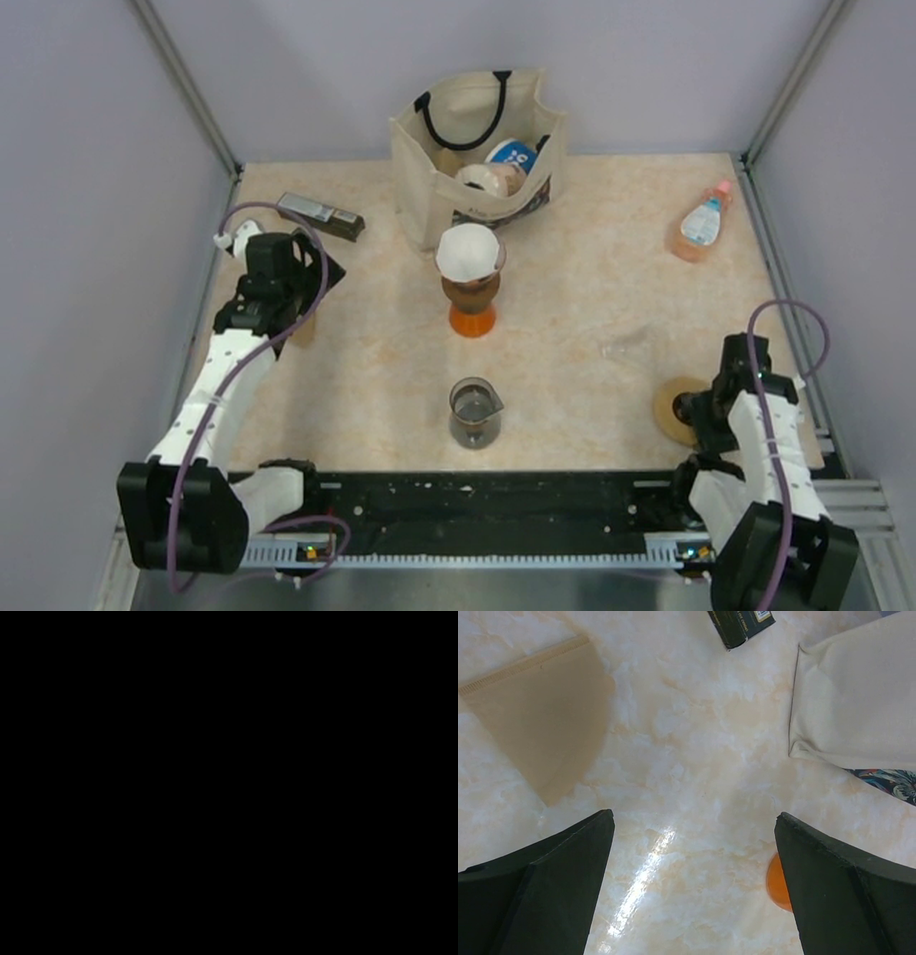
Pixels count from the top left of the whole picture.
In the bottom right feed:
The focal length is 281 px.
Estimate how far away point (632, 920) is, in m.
0.29
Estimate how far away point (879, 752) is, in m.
0.28
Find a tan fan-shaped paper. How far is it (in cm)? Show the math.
Pixel: (544, 718)
Endpoints: (501, 748), (604, 671)
Apparent span = sqrt((604 - 501)^2 + (748 - 671)^2) = 129 px
Actual span ≈ 11.4 cm
Distance from the camera = focal length * actual span / apparent span = 281 * 11.4 / 129 = 24.8 cm
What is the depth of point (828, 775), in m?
0.40
